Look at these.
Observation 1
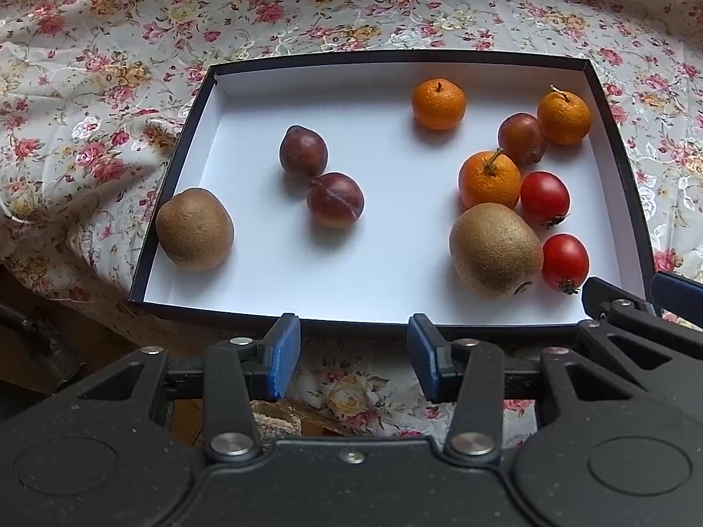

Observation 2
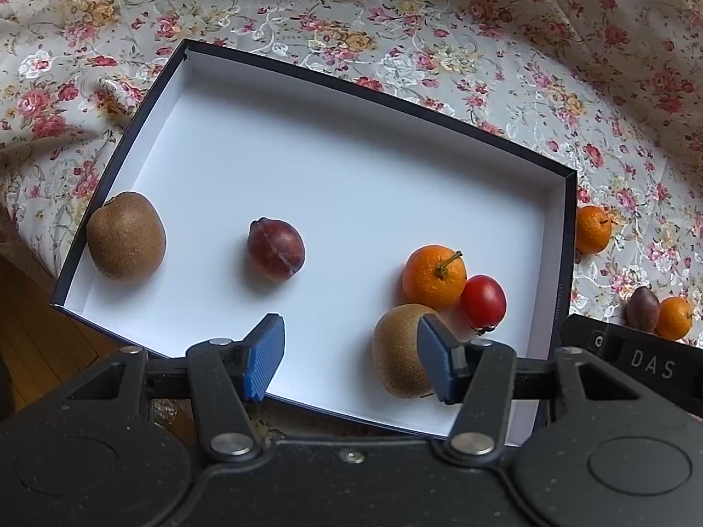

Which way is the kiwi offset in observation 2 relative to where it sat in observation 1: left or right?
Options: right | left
left

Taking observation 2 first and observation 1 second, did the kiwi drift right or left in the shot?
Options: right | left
right

